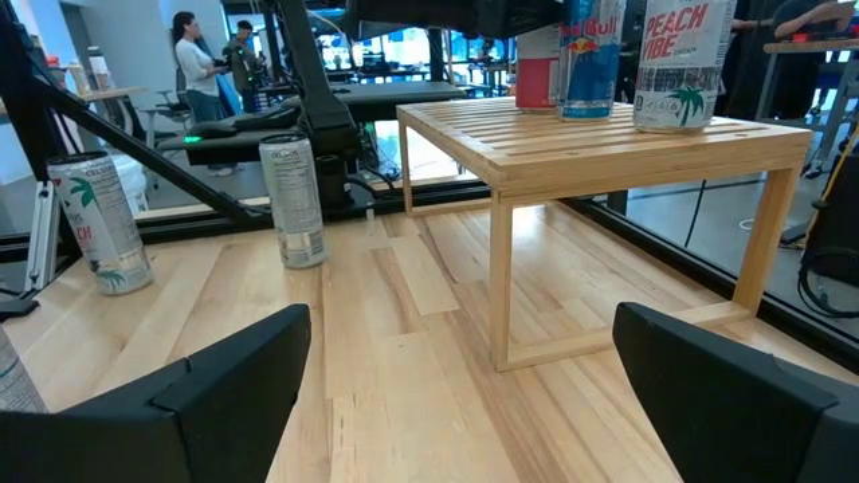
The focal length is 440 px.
Relative to the tall white can located at 687,24, is the gripper positioned on the left or the right in this image?
=> left
In this photo, is the gripper on the left or the right side of the red-and-white can located at 538,44?
=> left
Relative to the photo, should the tall white can located at 687,24 be pushed down or up so it arrives at the slim silver can located at 285,149?
=> down
From the slim silver can located at 285,149, is the gripper toward the right or left edge of the image?
=> right
In the image, going from the red-and-white can located at 538,44 to the slim silver can located at 285,149, is the direction up or down?
=> down
